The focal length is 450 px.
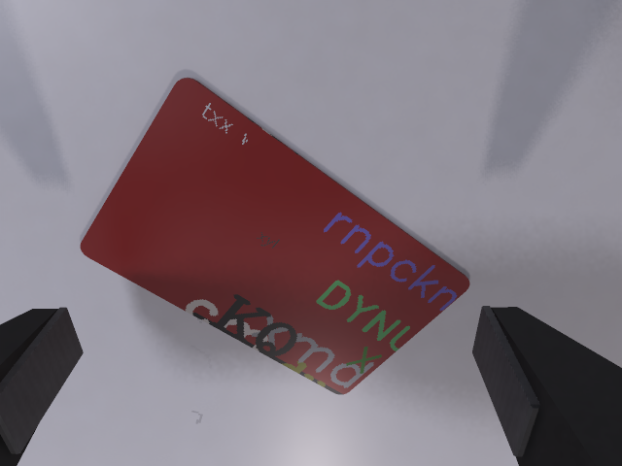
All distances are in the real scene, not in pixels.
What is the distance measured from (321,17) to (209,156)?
0.122 feet

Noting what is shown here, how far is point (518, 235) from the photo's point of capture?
11.0 cm

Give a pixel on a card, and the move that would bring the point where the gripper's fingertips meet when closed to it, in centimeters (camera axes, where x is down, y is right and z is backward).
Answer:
(265, 245), offset (-1.9, -0.3, -1.0)

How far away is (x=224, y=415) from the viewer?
143 mm

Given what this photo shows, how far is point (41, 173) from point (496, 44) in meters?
0.102

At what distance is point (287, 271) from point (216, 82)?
0.048 meters

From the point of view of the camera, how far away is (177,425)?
14.6 centimetres

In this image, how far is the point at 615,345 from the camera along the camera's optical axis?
0.127 metres

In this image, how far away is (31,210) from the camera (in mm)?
108

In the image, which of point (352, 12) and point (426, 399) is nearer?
point (352, 12)

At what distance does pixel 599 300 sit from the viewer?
4.71 inches

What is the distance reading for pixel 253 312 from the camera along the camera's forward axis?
4.79 inches

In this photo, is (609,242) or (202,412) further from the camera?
(202,412)

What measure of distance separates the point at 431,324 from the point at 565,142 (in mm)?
56

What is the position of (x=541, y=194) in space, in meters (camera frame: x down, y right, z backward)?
(-0.009, 0.054, -0.105)

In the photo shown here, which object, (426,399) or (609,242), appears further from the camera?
(426,399)

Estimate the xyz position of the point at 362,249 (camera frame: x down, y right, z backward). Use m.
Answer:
(0.004, 0.013, -0.112)

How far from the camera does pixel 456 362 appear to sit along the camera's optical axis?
0.430ft
